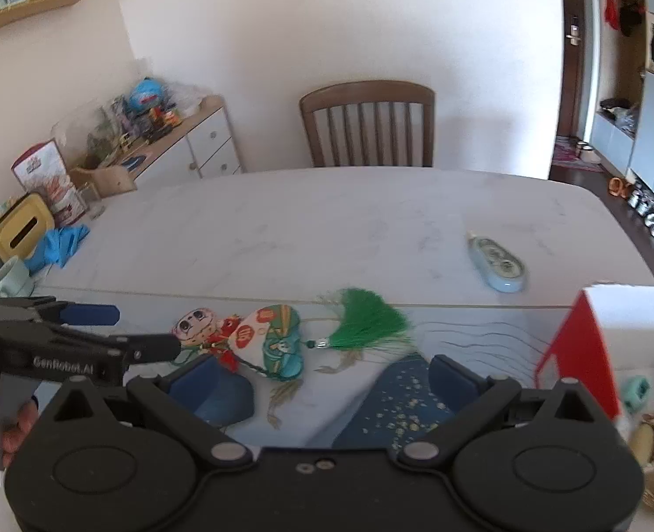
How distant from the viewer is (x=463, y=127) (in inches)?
42.03

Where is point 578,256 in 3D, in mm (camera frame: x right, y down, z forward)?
(322, -16, 327)

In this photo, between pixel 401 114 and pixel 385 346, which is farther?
pixel 401 114

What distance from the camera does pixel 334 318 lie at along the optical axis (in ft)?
1.062

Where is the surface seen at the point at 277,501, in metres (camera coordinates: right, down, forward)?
(-0.008, 0.038, 0.043)

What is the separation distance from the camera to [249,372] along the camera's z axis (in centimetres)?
29.1

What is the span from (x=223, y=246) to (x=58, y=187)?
560 mm

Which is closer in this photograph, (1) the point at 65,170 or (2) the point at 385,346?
(2) the point at 385,346

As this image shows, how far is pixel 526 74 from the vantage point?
0.858 metres

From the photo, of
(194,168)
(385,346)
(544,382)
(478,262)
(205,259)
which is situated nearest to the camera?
(544,382)

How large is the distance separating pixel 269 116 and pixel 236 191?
0.750m

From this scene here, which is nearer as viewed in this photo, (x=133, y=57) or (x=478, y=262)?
(x=478, y=262)

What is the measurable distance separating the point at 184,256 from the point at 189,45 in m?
1.038

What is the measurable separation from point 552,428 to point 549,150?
1385 mm

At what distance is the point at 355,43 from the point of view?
36.44 inches

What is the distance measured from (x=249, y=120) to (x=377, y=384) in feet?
3.899

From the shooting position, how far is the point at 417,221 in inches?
16.45

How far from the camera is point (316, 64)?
39.35 inches

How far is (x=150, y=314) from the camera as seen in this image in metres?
0.369

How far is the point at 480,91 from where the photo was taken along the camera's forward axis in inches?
37.61

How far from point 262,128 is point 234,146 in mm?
137

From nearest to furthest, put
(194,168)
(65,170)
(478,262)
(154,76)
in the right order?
(478,262)
(65,170)
(194,168)
(154,76)

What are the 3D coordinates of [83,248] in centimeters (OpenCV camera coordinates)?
(-50.2, -4.2, 53.9)
